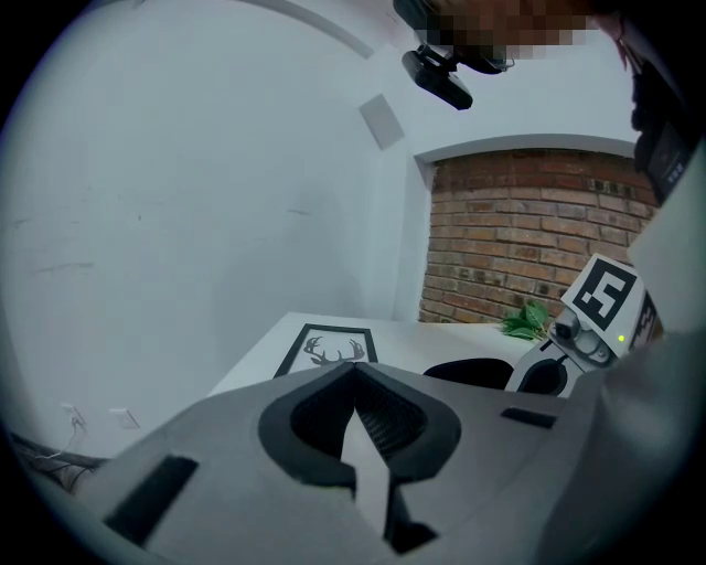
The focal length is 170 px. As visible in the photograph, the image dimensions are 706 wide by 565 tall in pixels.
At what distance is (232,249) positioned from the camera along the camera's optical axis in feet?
1.316

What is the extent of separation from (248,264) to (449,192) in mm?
864

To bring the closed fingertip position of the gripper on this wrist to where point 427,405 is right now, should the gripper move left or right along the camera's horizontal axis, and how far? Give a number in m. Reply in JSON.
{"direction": "right", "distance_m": 0.022}

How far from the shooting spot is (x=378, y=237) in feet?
2.372

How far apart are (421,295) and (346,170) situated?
0.670 meters

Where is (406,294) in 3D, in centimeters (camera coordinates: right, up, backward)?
(24.5, -5.8, -74.6)

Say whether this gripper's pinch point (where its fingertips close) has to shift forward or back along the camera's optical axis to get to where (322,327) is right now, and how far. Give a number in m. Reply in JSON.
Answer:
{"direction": "forward", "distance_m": 0.263}

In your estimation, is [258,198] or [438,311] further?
[438,311]

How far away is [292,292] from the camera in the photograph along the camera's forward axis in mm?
543

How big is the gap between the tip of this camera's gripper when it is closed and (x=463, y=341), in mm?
383

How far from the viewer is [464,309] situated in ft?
2.103

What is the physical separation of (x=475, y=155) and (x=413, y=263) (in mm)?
587

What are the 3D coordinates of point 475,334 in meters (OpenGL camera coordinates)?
(0.348, -0.152, -0.399)

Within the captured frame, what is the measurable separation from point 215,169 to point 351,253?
543mm

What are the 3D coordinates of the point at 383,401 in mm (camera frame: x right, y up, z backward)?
(15, -62, -74)

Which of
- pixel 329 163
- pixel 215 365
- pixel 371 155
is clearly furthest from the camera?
pixel 371 155

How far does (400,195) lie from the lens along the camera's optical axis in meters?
0.634

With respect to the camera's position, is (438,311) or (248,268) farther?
(438,311)

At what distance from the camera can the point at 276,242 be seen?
481mm

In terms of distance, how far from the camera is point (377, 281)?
2.453 feet

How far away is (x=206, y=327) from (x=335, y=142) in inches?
30.50

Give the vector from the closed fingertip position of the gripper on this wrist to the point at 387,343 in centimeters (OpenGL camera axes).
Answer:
(6.6, -8.1, -23.2)

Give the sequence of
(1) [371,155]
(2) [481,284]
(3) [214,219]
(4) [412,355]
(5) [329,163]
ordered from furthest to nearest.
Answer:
(1) [371,155] → (2) [481,284] → (5) [329,163] → (3) [214,219] → (4) [412,355]

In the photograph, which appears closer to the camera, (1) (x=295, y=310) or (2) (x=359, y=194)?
(1) (x=295, y=310)

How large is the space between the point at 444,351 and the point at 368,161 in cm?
78.0

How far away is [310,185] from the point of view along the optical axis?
0.514 meters

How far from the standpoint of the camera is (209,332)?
15.03 inches
